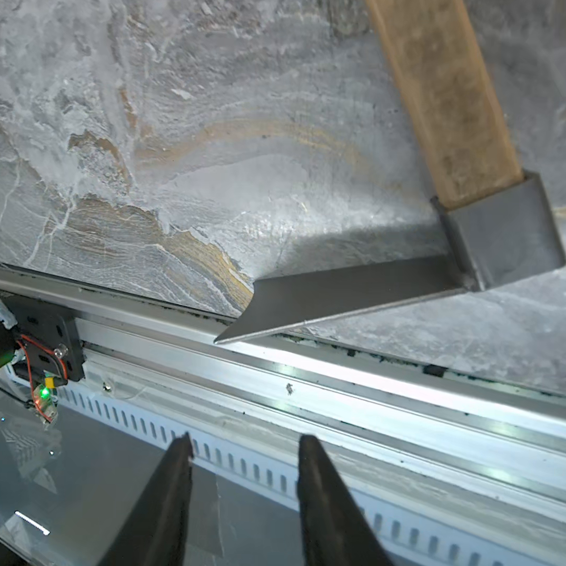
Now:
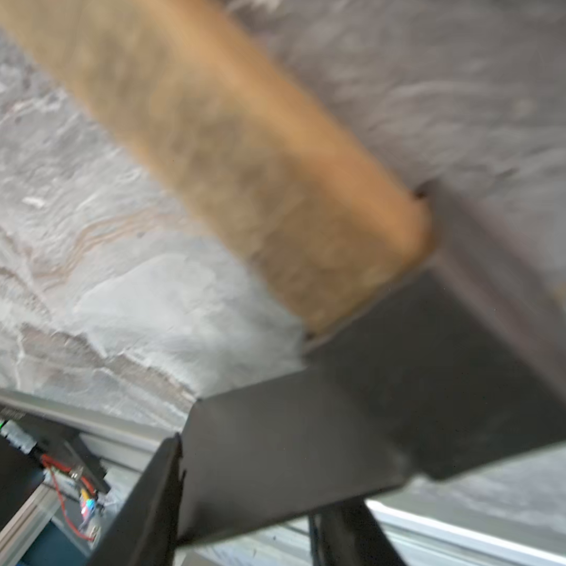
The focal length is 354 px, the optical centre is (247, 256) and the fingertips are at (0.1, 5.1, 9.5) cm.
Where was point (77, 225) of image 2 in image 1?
[211, 119]
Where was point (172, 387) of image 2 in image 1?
[221, 264]
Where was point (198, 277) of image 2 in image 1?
[294, 174]
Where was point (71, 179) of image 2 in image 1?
[228, 86]
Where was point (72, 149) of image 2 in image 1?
[243, 66]
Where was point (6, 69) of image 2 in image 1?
[222, 1]
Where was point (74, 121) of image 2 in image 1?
[257, 50]
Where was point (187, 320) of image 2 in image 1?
[267, 206]
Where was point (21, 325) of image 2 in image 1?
[85, 196]
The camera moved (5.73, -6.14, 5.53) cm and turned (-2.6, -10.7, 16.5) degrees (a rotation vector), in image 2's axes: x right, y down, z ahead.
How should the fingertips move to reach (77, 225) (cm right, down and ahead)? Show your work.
Match in image 1: (211, 119)
Lens distortion: small
With the camera's turn undone = (211, 119) rotated by (2.6, 10.7, -16.5) degrees = (236, 109)
Shift in x = 236 − 77 = 159 px
Pixels from centre = 236 − 247 = -11 px
Depth = (focal length × move right − pixels from centre × move ahead) / shift = (354 × 5.73 − (-11) × 5.53) / 159 = (2028.42 − (-60.83)) / 159 = 2089.25 / 159 = 13.1 cm
Right of the camera = (x − centre x) × depth / focal length = (77 − 247) × 13.1 / 354 = -6.3 cm
Down from the camera = (y − centre y) × depth / focal length = (225 − 256) × 13.1 / 354 = -1.1 cm
From the fingertips = (right, down, depth) − fingertips = (-6.3, -1.1, 13.1) − (0.1, 5.1, 9.5) = (-6.4, -6.2, 3.6) cm
If I closed now, would that point be between the fingertips? no
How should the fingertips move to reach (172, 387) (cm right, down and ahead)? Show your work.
Match in image 1: (221, 264)
Lens distortion: small
With the camera's turn undone = (221, 264) rotated by (2.6, 10.7, -16.5) degrees = (287, 246)
Shift in y = 246 − 387 = -141 px
Pixels from centre = 246 − 256 = -10 px
Depth = (focal length × move down − pixels from centre × move ahead) / shift = (354 × (-6.14) − (-10) × 5.53) / (-141) = (-2173.56 − (-55.3)) / (-141) = -2118.26 / (-141) = 15.0 cm
Right of the camera ≈ -3.2 cm
Down from the camera ≈ 5.2 cm
From the fingertips = (right, down, depth) − fingertips = (-3.2, 5.2, 15.0) − (0.1, 5.1, 9.5) = (-3.3, 0.1, 5.5) cm
If I closed now, would that point be between the fingertips? no
